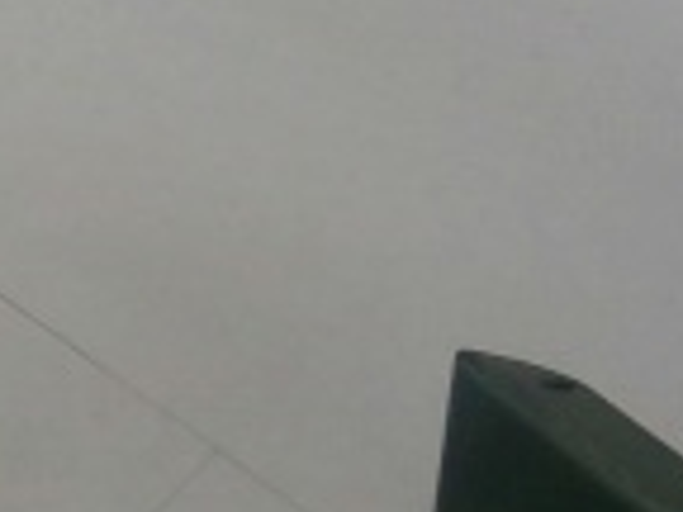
Depth check: is the spot at (362, 244) in front of the spot at (405, 40) from the camera's point of view? True or false? Answer: True.
Along the viewing direction, how far away is the spot at (372, 130) (millimeters)? Answer: Around 251 mm.
Tell me how far it is between the spot at (377, 348) and the spot at (149, 424). Measure in millimeters. Answer: Around 48 mm.
Let me know how far beyond the spot at (149, 424) the spot at (609, 234) sits along the viewing direction. Measure in millimeters. Answer: Around 55 mm.
Depth estimate for the spot at (135, 82), please. Measure in millimeters. Answer: Around 248 mm.
Kindly provide the distance between the spot at (405, 40) and the spot at (609, 234). Measure in millimeters. Answer: Around 72 mm.
Looking at this photo, what's the depth of the spot at (377, 348) (millimeters)? Answer: Around 208 mm.
Not the pixel distance, the real one: how far is the spot at (135, 82) from the spot at (362, 244) (millimeters)? Answer: Around 69 mm.
